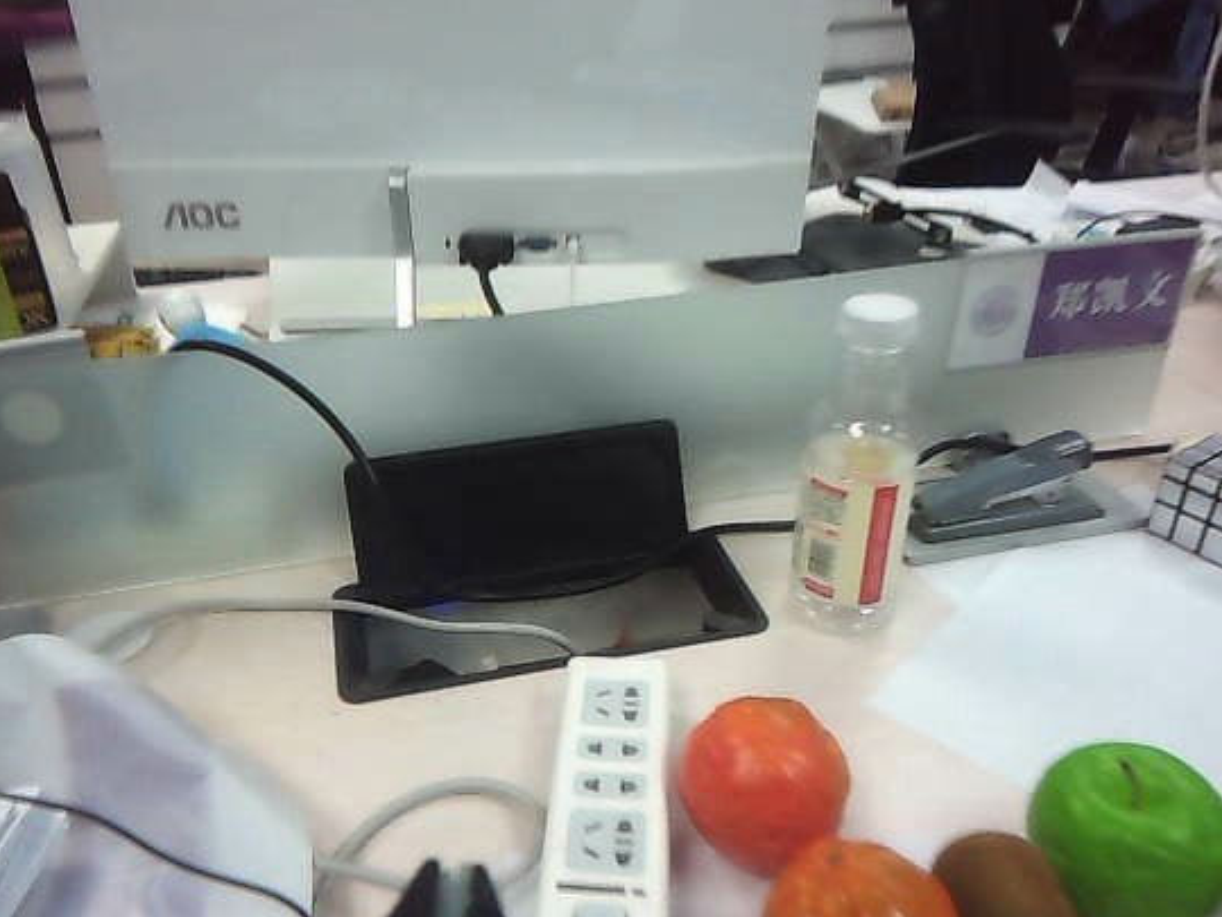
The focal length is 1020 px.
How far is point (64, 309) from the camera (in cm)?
92.2
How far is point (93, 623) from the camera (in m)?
0.649
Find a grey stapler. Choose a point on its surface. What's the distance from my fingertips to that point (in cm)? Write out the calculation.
Where the fingertips would meet: at (453, 881), depth ≈ 9.5 cm
Grey stapler: at (1035, 494), depth ≈ 71.6 cm
Forward = object depth - fingertip depth = 71.6 - 9.5 = 62.1 cm
Right of the fingertips ≈ 34.4 cm
Down from the fingertips ≈ -2.0 cm
Total distance = sqrt(forward^2 + right^2 + down^2) = sqrt(62.1^2 + 34.4^2 + (-2.0)^2) = 71.0 cm
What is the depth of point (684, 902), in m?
0.470
